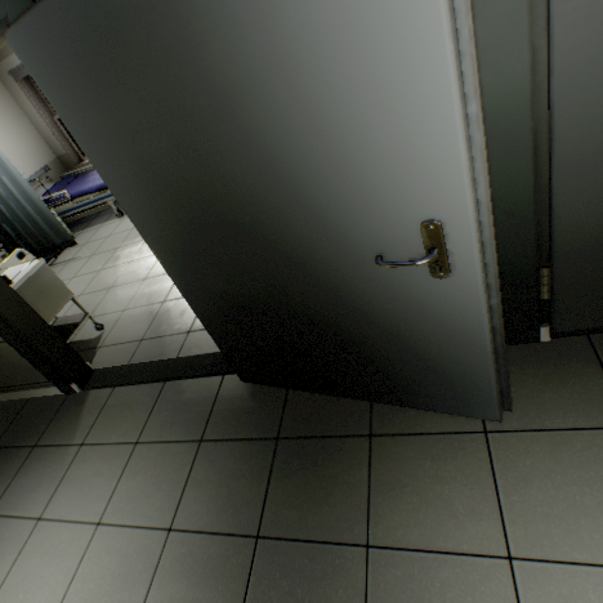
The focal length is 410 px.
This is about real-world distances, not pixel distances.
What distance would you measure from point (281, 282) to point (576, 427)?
1.33 meters

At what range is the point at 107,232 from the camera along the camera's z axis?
6.10 meters

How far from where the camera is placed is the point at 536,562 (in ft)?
4.89

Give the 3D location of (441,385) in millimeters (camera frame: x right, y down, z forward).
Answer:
(590, 365, 1847)

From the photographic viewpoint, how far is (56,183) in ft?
22.5

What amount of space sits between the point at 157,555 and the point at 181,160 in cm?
183

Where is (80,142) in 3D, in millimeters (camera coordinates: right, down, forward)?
(-921, -660, 1632)

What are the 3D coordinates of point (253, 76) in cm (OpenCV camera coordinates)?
(-15, -64, 119)

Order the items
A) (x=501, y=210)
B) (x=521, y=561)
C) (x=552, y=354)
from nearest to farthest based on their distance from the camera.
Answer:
(x=521, y=561)
(x=501, y=210)
(x=552, y=354)

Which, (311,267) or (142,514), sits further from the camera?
(142,514)

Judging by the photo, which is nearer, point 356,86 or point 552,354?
point 356,86

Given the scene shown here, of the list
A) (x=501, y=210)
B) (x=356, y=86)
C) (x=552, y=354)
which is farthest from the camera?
(x=552, y=354)

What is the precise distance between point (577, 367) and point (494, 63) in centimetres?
135

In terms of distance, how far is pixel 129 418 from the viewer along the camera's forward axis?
9.00 ft

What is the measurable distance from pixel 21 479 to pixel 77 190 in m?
4.90

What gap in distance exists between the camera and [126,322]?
12.4ft

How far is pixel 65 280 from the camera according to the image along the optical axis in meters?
5.25

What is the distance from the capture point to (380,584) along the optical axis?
1571 mm

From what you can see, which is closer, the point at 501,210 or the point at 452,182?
the point at 452,182

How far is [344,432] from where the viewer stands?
2.11m

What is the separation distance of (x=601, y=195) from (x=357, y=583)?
171 cm

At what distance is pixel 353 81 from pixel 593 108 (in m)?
0.88

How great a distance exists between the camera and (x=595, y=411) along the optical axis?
1.81 metres
